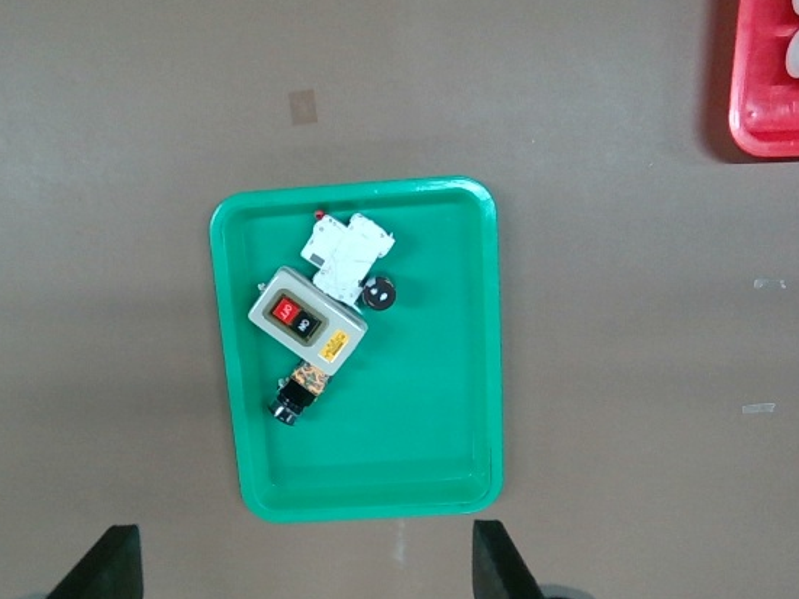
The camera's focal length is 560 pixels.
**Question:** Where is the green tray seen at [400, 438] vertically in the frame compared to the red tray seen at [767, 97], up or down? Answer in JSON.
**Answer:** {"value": "down"}

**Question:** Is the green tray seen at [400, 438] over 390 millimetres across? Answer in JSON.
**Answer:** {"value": false}

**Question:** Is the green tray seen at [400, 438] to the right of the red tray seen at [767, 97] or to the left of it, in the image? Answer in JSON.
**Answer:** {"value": "left"}

